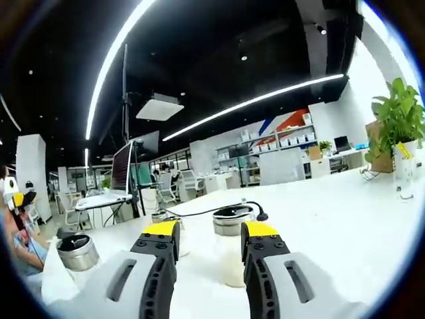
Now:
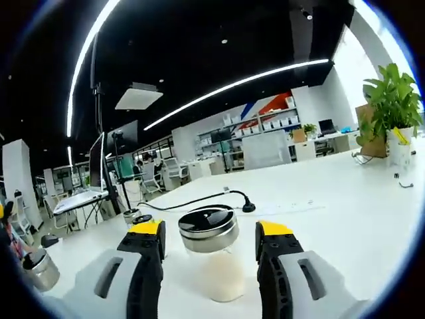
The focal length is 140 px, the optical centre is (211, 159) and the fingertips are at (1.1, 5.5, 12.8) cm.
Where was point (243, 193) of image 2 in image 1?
[258, 204]
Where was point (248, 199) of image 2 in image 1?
[262, 209]
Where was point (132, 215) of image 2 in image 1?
[160, 216]
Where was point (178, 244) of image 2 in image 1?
[193, 246]
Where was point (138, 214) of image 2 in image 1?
[165, 216]
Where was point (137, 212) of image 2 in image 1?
[164, 214]
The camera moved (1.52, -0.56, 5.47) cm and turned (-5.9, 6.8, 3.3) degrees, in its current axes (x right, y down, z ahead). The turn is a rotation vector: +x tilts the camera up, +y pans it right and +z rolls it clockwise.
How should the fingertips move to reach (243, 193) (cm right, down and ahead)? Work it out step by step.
Same point in image 1: (258, 204)
Lens distortion: small
Corrected for the turn = (258, 204) rotated by (5.9, -6.8, -3.3) degrees = (241, 185)
Disparity in y = 185 - 193 = -8 px, too small to triangulate
Depth by eye ≈ 36.4 cm
Right of the camera ≈ 8.6 cm
Down from the camera ≈ 9.3 cm
Offset = (right, down, depth) - fingertips = (8.6, 9.3, 36.4) - (1.1, 5.5, 12.8) = (7.5, 3.8, 23.6) cm
Would closing now pinch that exact spot? no
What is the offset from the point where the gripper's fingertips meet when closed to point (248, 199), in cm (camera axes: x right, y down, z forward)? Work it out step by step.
Same point in image 1: (262, 209)
Lens distortion: too large to triangulate
Depth by eye ≈ 35.8 cm
Right of the camera ≈ 9.9 cm
Down from the camera ≈ 10.7 cm
Offset = (right, down, depth) - fingertips = (9.9, 10.7, 35.8) - (1.1, 5.5, 12.8) = (8.8, 5.2, 23.0) cm
Would closing now pinch that exact spot? no
